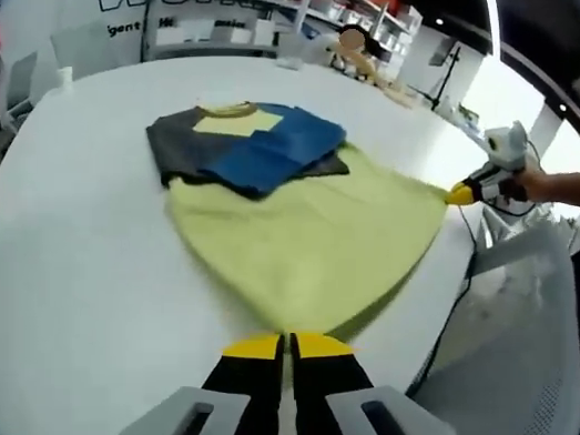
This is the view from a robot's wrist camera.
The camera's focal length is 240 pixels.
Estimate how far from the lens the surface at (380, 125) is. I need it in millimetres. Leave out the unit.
630

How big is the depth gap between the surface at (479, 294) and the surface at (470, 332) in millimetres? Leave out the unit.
49

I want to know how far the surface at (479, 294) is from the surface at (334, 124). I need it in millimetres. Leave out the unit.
396

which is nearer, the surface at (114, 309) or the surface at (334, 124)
surface at (114, 309)

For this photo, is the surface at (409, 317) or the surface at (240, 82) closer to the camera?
surface at (409, 317)

